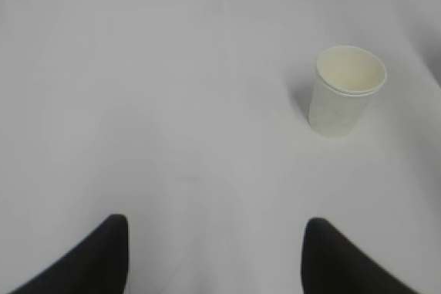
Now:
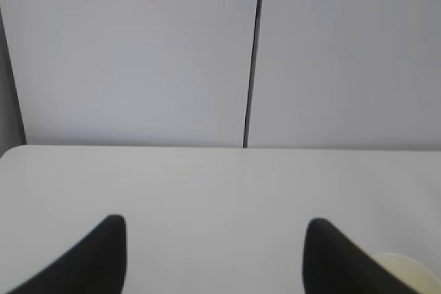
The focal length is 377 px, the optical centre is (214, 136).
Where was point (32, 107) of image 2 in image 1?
out of view
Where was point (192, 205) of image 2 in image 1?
[231, 33]
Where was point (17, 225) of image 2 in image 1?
[77, 46]
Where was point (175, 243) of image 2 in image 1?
[216, 64]
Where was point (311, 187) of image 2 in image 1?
[348, 17]
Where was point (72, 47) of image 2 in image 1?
out of view
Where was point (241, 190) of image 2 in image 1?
[278, 20]
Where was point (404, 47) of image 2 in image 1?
out of view
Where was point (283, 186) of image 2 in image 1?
[319, 16]
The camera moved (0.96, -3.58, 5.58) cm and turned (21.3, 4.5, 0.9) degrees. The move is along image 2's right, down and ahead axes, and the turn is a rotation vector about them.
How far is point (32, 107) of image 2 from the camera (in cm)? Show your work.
Same point in image 1: out of view, so can't triangulate
Depth by eye ≈ 62.2 cm
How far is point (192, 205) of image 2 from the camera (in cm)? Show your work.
Same point in image 1: (231, 33)
Lens distortion: small
Without the rotation = (231, 33) rotated by (-21.3, -4.5, -0.9) degrees = (200, 176)
Shift in y = 176 - 205 = -29 px
Pixels from centre = 176 - 136 = 40 px
Depth = (focal length × move down - pixels from centre × move ahead) / shift = (377 × (-3.58) - 40 × 5.58) / (-29) = (-1349.66 - 223.2) / (-29) = -1572.86 / (-29) = 54.2 cm
